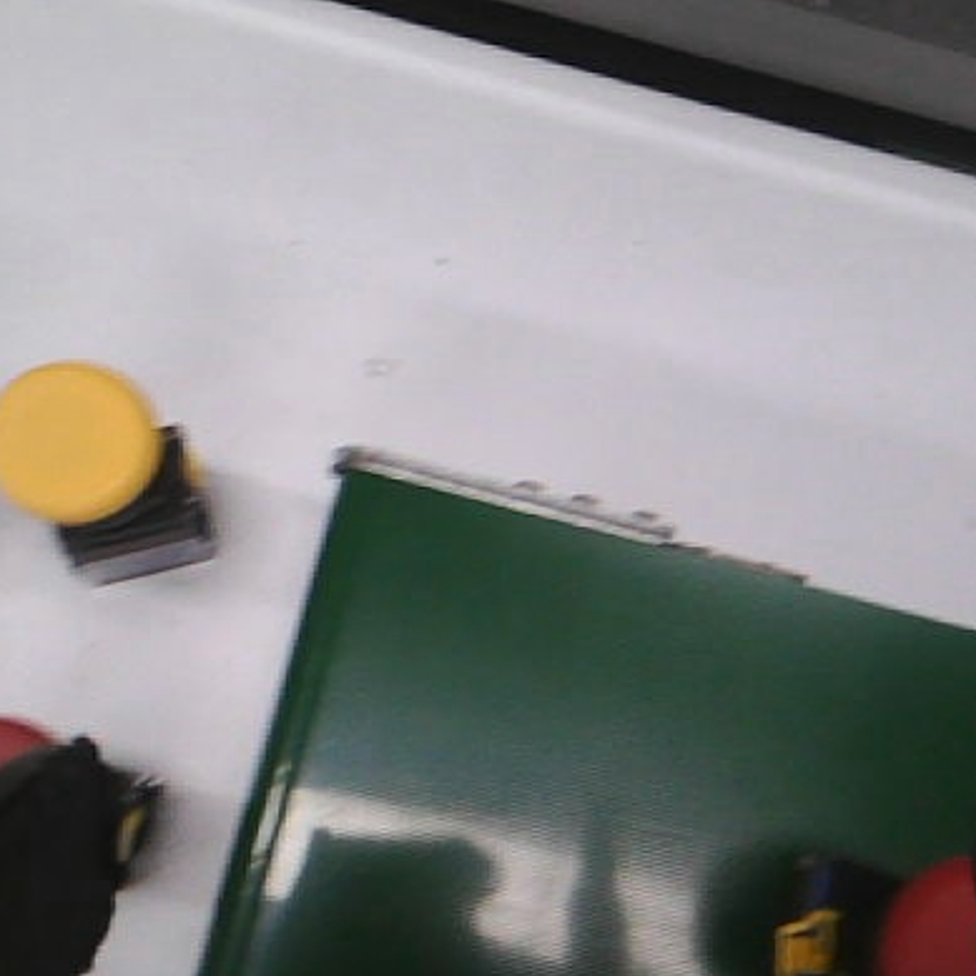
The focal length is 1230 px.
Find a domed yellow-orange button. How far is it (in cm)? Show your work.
Location: (68, 437)
Edges: (35, 515), (108, 369)
Span in pixels = √((108 - 35)² + (515 - 369)²) = 163 px
Actual span ≈ 3.6 cm
Distance from the camera = focal length × actual span / span in pixels = 1230 × 3.6 / 163 = 27.2 cm
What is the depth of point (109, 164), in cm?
37.0
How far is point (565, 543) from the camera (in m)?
0.281
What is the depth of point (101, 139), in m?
0.372
